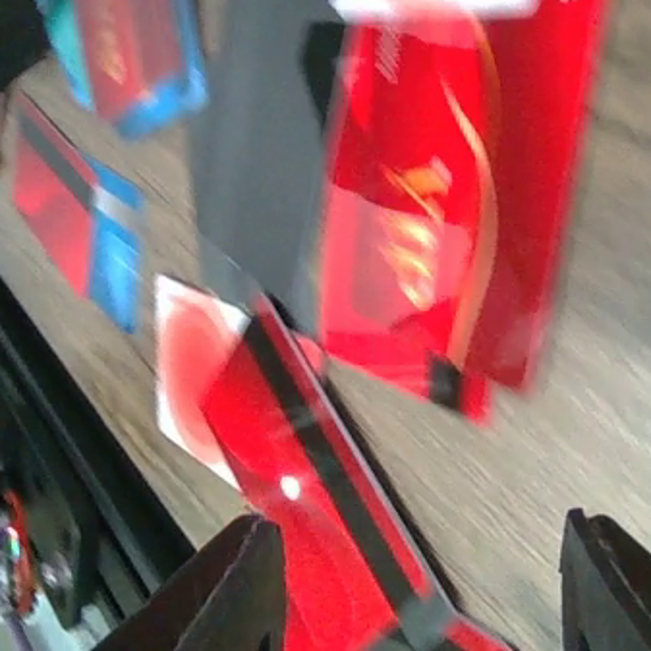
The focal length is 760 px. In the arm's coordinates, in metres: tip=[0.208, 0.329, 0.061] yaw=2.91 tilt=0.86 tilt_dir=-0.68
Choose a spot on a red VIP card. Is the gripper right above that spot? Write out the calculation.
Red VIP card: pixel (458, 122)
Going straight down, the gripper lands at: (624, 470)
Gap right in the picture: about -0.036 m
Gap up in the picture: about 0.060 m
Picture right, in the arm's axes = (cos(yaw), sin(yaw)) = (cos(2.91), sin(2.91)) = (-0.973, 0.230)
Picture up, in the arm's axes = (-sin(yaw), cos(yaw)) = (-0.230, -0.973)
Move = gap right * picture right + gap up * picture up = -0.036 * (-0.973, 0.230) + 0.060 * (-0.230, -0.973) = (0.021, -0.067) m
New position = tip + move = (0.208, 0.329) + (0.021, -0.067) = (0.229, 0.262) m
Distance to move = sqrt(0.021^2 + (-0.067)^2) = 0.070 m
Lined up (within 0.02 m)? 0.070 >= 0.02, so no
